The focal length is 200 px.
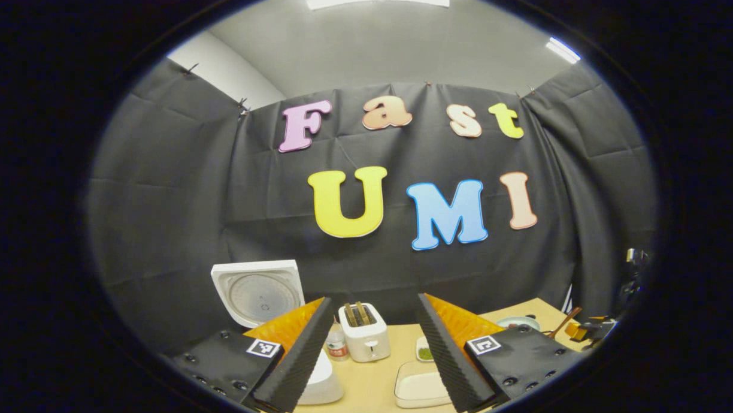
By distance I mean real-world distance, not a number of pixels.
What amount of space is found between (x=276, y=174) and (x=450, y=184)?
0.85 metres

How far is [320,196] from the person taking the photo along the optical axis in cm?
85.5

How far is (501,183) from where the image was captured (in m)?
0.73

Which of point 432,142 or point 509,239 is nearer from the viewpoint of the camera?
point 509,239

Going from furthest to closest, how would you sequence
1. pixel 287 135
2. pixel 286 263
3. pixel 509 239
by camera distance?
pixel 287 135
pixel 509 239
pixel 286 263

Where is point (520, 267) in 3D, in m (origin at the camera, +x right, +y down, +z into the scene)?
(0.696, 0.305, 0.615)

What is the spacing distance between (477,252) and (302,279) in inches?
31.59

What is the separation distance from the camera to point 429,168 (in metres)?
0.82

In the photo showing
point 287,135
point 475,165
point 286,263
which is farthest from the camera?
point 287,135

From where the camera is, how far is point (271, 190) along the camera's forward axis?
34.78 inches

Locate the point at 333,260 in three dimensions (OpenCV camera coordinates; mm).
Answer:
(-145, 269, 805)

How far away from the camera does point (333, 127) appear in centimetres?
91.0

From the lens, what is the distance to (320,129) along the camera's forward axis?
3.018 feet

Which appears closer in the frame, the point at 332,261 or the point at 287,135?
the point at 332,261

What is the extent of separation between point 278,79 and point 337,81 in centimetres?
79.6

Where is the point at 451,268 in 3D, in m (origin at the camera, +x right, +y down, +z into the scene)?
(0.363, 0.298, 0.720)

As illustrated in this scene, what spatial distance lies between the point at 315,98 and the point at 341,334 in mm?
1326

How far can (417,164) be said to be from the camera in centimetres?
83.6

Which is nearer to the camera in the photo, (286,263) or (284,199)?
(286,263)

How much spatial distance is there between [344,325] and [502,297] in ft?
2.31

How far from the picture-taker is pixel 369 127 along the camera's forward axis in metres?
0.90

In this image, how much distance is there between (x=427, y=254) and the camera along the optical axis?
2.484 ft

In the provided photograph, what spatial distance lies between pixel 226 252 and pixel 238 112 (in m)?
1.04
